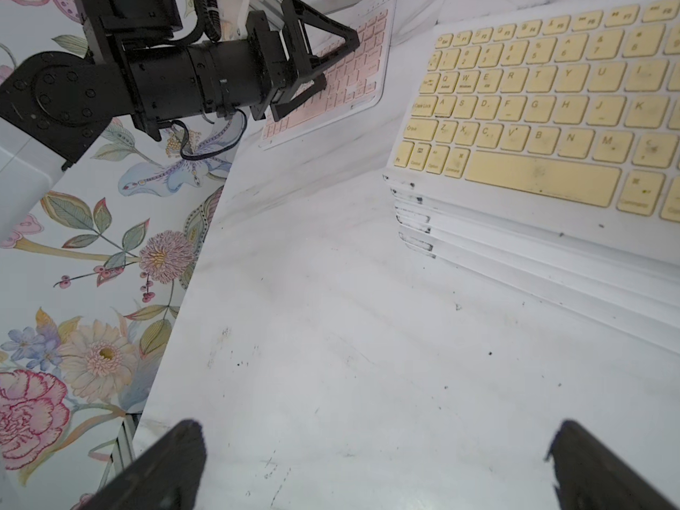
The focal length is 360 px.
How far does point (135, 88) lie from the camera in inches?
11.63

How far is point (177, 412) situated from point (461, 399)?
0.46 metres

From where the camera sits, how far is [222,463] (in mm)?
436

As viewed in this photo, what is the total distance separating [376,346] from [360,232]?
10.4cm

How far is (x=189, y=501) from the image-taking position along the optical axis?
0.10 meters

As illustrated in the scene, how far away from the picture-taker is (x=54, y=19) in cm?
50.9

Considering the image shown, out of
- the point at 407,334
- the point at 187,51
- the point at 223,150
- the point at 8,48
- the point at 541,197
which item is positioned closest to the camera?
the point at 541,197

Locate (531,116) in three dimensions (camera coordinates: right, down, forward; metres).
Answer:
(0.113, -0.076, 0.197)

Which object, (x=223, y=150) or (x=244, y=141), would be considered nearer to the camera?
(x=244, y=141)

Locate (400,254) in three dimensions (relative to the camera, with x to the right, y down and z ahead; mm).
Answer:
(54, -1, 309)

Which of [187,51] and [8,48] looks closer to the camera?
[187,51]

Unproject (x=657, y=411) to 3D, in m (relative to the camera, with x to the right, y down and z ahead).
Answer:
(0.157, 0.072, 0.165)

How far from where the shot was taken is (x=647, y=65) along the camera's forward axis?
0.16m

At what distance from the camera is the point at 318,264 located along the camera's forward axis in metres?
0.39

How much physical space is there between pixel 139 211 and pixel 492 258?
0.59 metres

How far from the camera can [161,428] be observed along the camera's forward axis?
1.895 feet

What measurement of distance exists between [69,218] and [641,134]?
0.70 metres

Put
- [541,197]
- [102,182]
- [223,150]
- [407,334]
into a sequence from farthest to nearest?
[223,150] > [102,182] > [407,334] > [541,197]

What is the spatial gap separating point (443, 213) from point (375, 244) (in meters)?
0.10

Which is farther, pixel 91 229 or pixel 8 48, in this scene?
pixel 91 229

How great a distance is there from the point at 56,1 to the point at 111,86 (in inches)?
14.44

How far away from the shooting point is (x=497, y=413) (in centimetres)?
22.2

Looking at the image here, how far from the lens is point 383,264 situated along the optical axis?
321mm
